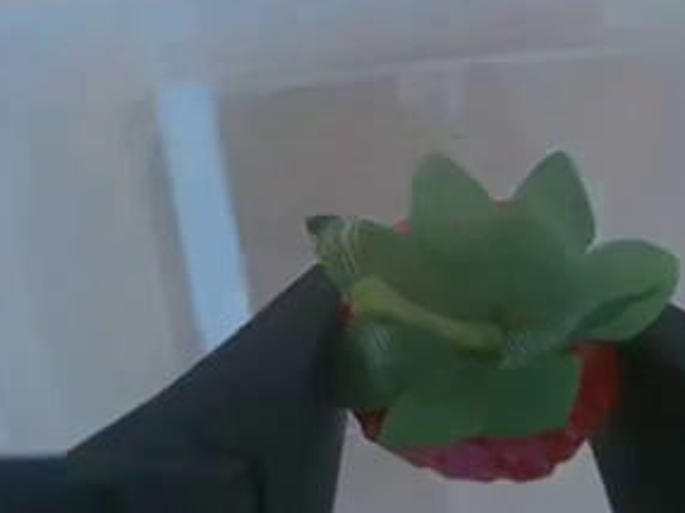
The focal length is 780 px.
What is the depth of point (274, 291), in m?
0.17
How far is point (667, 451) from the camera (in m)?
0.07
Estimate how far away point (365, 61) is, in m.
0.17
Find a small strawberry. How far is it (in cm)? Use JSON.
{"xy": [494, 305], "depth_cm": 8.6}
